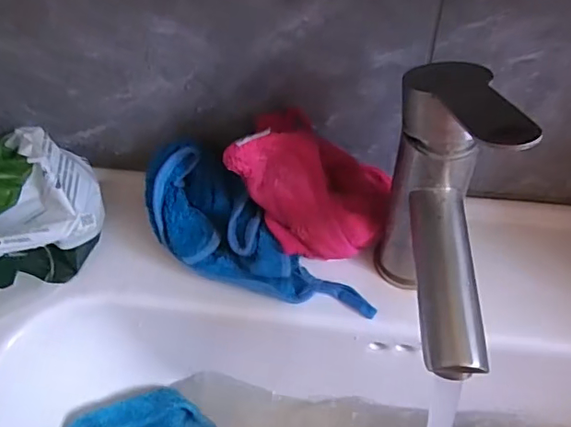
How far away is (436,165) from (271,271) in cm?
14.7

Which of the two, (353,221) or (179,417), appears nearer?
(353,221)

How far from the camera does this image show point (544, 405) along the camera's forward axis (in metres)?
0.427

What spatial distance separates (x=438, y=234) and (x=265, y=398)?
0.812 ft

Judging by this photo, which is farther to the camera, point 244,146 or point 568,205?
point 568,205

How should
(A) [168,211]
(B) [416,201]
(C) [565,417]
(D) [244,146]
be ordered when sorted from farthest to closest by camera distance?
1. (C) [565,417]
2. (A) [168,211]
3. (D) [244,146]
4. (B) [416,201]

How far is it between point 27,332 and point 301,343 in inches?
8.58

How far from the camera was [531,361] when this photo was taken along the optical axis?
0.435 m

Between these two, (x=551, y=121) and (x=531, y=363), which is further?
(x=531, y=363)

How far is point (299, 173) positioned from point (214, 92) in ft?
0.292

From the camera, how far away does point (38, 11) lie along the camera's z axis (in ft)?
1.132

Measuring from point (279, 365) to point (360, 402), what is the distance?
0.075m

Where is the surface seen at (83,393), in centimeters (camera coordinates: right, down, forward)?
(-16.3, 14.5, 42.6)

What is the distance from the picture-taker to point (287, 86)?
14.38 inches

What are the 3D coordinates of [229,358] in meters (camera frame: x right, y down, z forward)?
(-0.048, 0.126, 0.460)

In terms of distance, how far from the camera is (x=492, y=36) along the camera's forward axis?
0.312 metres

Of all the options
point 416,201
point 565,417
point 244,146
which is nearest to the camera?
point 416,201

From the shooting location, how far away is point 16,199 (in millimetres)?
362

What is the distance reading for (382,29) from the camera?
0.321m

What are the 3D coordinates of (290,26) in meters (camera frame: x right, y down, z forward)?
(0.003, -0.115, 0.326)

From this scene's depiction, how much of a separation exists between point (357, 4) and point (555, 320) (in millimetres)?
301

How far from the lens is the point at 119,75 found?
0.376m

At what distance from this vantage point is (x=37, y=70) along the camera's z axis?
382mm
